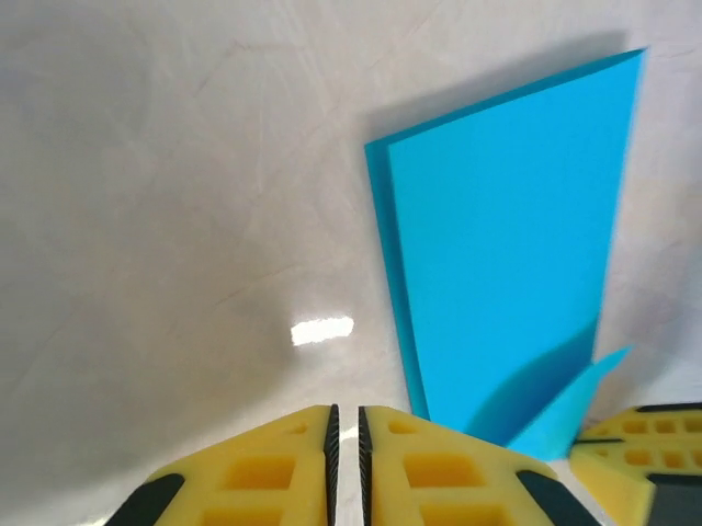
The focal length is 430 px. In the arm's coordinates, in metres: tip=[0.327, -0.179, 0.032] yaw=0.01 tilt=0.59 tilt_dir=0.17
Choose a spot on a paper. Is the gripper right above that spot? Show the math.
Paper: pixel (496, 192)
Where the gripper would land: (311, 388)
Error right in the image ≈ 0.055 m
Error up in the image ≈ 0.042 m
Image right, in the arm's axes = (cos(yaw), sin(yaw)) = (cos(0.01), sin(0.01)) = (1.000, 0.010)
Image up, in the arm's axes = (-sin(yaw), cos(yaw)) = (-0.010, 1.000)
Move = error right × image right + error up × image up = 0.055 × (1.000, 0.010) + 0.042 × (-0.010, 1.000) = (0.055, 0.043) m
Goal = tip + move = (0.327, -0.179) + (0.055, 0.043) = (0.382, -0.136) m
Length of the move = √(0.055² + 0.043²) = 0.070 m
Lined up (within 0.02 m)? 0.070 ≥ 0.02, so no
